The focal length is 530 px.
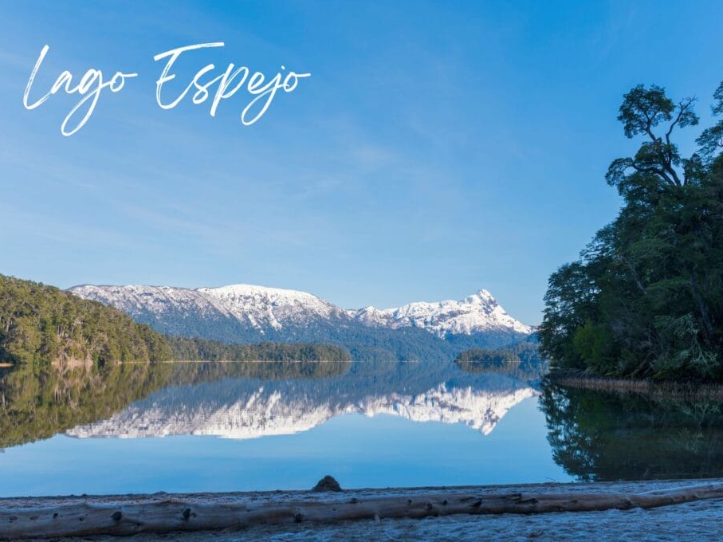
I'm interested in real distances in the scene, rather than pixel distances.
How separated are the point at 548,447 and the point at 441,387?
5608 cm

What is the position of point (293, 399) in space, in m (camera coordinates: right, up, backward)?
(-6.11, -11.68, -47.87)

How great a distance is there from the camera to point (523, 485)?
12.3 metres

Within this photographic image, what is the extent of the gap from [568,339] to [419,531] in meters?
77.6

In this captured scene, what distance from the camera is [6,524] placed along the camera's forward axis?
23.0 feet

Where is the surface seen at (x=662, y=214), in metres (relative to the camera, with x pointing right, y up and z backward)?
(24.25, 4.59, -41.66)

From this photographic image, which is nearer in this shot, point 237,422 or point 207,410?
point 237,422

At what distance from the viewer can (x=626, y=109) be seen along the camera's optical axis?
44.9m

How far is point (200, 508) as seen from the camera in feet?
24.5

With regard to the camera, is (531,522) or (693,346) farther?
(693,346)

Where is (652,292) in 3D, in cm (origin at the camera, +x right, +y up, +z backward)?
(2377, -180, -4221)

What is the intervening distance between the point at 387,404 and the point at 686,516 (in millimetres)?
37833

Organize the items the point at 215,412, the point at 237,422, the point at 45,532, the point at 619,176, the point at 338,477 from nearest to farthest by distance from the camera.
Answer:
1. the point at 45,532
2. the point at 338,477
3. the point at 237,422
4. the point at 215,412
5. the point at 619,176

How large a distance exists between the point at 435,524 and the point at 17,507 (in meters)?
7.65

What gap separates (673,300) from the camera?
42.5 m

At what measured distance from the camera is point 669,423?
24580mm

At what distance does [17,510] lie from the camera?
734 centimetres

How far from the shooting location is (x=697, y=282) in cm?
4117

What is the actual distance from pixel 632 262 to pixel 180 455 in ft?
137

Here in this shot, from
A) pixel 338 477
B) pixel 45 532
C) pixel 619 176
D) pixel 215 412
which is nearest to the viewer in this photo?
pixel 45 532

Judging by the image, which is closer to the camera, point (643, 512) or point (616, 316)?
point (643, 512)

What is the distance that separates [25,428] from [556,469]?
913 inches

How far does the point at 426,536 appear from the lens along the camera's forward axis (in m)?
6.73
